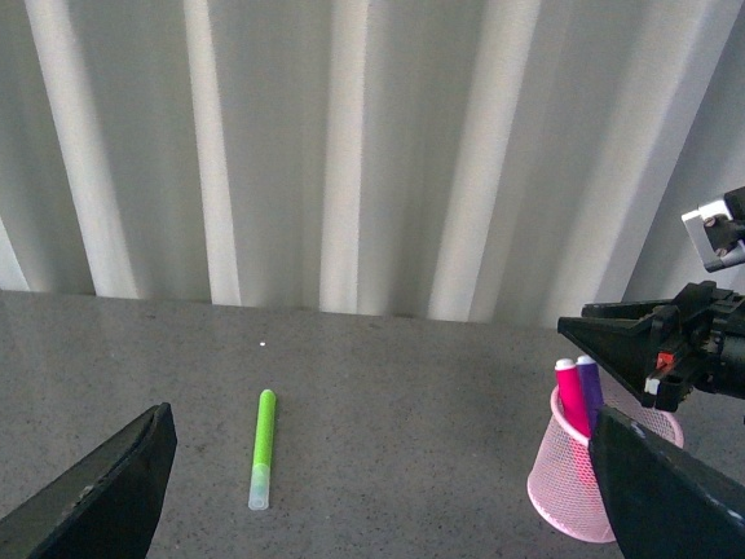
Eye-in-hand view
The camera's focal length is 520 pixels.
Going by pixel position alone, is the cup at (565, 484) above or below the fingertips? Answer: Below.
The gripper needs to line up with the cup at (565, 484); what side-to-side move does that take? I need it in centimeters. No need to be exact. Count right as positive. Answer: 17
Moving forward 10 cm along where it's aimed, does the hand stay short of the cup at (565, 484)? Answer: Yep.
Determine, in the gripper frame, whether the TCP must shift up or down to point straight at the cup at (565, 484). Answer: down
